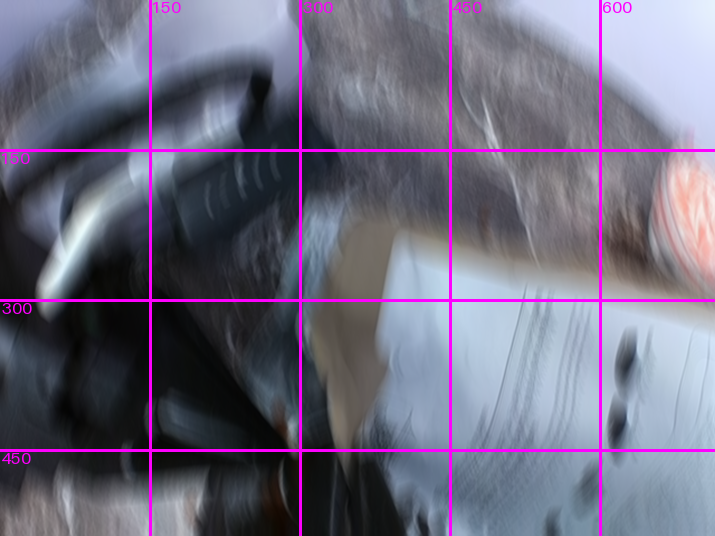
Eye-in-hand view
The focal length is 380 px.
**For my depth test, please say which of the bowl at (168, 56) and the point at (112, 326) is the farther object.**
The bowl at (168, 56) sits farther back.

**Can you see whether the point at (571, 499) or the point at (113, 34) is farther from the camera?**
Looks like the point at (113, 34).

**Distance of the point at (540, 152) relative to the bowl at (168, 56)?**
They're about 33.3 centimetres apart.

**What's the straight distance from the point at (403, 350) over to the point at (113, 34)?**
Best guess: 43.8 centimetres.

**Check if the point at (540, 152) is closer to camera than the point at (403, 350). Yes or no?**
No

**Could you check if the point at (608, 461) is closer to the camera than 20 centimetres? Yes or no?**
Yes

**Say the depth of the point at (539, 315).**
13.3 centimetres or so.

